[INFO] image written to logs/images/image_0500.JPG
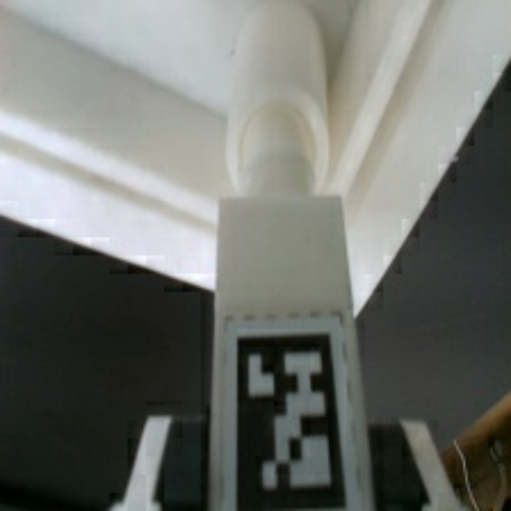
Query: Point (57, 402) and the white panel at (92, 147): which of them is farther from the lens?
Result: Point (57, 402).
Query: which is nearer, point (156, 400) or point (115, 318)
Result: Point (115, 318).
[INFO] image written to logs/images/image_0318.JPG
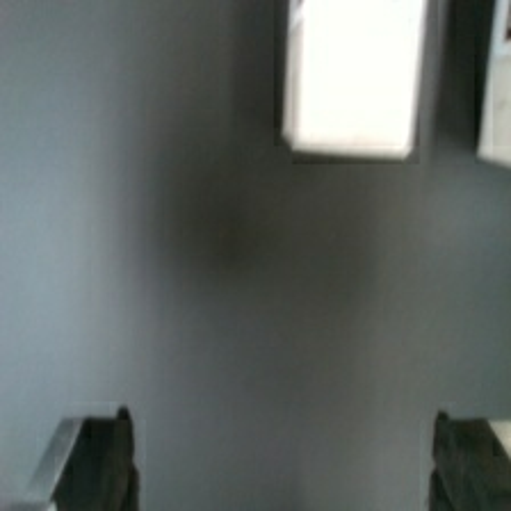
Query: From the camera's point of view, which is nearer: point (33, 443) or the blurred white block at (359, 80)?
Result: The blurred white block at (359, 80).
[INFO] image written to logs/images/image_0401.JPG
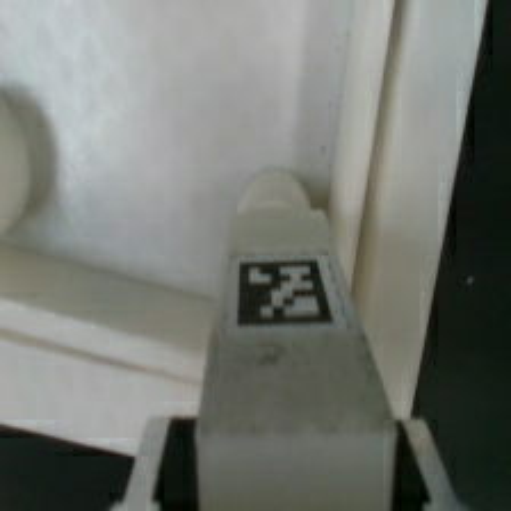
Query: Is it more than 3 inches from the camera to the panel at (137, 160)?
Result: Yes.
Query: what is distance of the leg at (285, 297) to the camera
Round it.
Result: Approx. 3 inches.
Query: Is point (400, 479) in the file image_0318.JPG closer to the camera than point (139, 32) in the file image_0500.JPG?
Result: No.
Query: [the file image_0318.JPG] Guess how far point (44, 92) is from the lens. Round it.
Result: Approx. 5 inches.
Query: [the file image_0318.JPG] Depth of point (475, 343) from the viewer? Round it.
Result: Approx. 6 inches.
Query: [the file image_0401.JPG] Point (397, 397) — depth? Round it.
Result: Approx. 5 inches.
